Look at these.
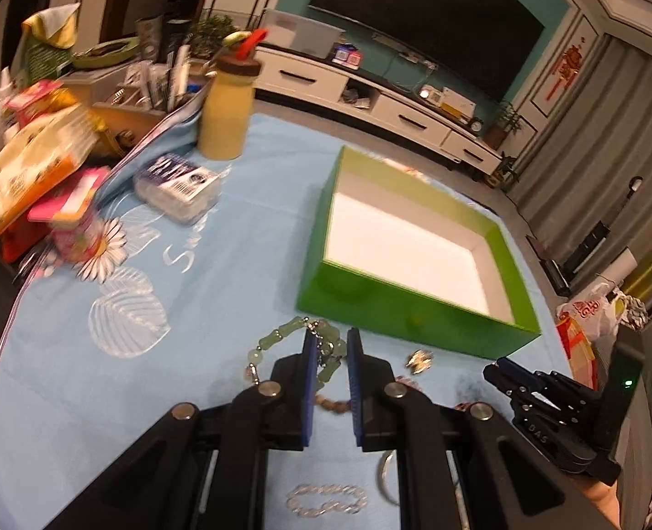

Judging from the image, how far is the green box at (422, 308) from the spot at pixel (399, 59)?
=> 2090 mm.
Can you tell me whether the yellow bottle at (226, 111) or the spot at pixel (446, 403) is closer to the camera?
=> The spot at pixel (446, 403).
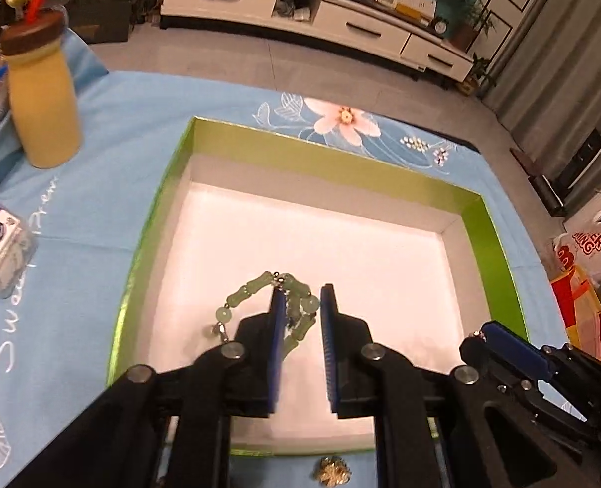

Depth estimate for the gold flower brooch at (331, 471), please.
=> 156 mm.
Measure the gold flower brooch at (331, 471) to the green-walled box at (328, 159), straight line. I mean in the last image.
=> 226 mm.
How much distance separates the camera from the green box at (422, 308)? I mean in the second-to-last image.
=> 223 mm.
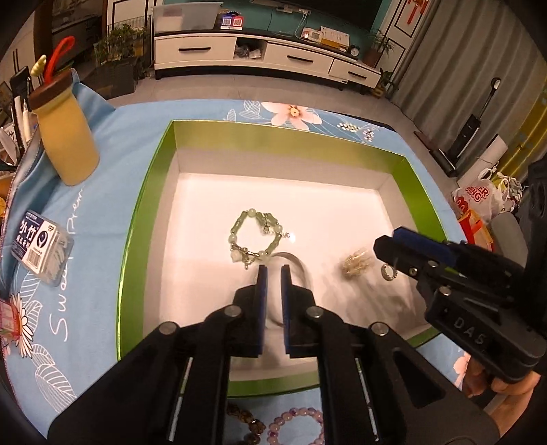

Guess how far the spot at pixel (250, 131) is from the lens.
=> 182 mm.
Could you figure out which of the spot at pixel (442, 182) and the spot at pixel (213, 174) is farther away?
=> The spot at pixel (442, 182).
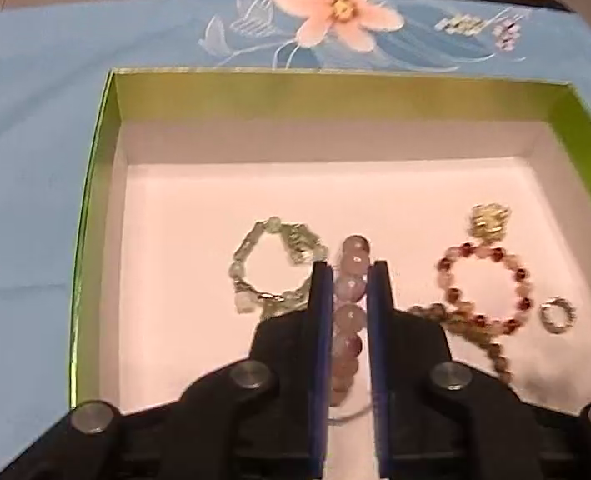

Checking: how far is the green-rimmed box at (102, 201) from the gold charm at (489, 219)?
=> 214 mm.
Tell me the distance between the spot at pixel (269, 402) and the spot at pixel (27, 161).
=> 266 mm.
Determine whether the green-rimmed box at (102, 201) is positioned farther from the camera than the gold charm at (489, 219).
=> No.
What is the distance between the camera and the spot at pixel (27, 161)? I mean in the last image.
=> 281 mm.
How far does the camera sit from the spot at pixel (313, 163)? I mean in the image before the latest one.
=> 225 mm.
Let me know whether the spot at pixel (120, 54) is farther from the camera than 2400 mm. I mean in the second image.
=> No.
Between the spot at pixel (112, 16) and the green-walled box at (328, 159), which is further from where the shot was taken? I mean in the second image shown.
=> The spot at pixel (112, 16).
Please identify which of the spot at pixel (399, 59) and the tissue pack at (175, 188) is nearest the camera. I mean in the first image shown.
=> The tissue pack at (175, 188).
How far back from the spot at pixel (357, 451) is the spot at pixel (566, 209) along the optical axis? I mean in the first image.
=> 1539 mm.
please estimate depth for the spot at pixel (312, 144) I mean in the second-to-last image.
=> 202 mm.
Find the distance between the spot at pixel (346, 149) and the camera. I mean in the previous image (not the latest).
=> 209 mm.
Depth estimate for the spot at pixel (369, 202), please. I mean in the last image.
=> 296 mm.
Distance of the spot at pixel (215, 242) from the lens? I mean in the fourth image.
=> 270 mm.
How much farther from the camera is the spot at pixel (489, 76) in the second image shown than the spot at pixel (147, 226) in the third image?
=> 1806 mm.
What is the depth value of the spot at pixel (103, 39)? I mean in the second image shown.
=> 1009 mm.
